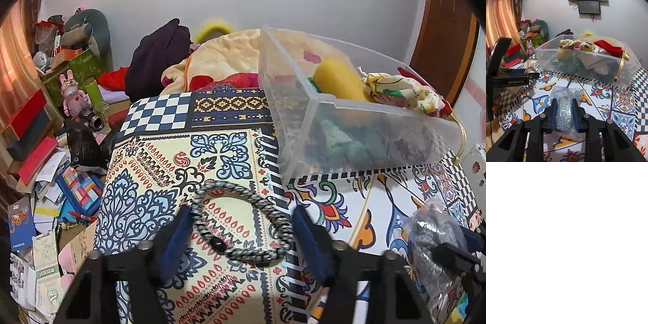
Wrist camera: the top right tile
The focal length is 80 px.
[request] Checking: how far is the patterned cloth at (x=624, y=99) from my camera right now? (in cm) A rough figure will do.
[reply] ~13 cm
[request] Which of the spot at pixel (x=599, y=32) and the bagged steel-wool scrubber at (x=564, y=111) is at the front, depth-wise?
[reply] The bagged steel-wool scrubber at (x=564, y=111)
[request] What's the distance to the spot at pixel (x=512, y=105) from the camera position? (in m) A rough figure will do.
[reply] ~0.15 m
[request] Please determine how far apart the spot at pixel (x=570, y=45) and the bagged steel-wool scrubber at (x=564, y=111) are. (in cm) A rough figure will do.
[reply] ~12 cm
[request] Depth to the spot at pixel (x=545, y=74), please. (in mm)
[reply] ~222 mm
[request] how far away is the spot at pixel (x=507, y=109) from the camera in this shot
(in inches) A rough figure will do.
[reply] ~6 in
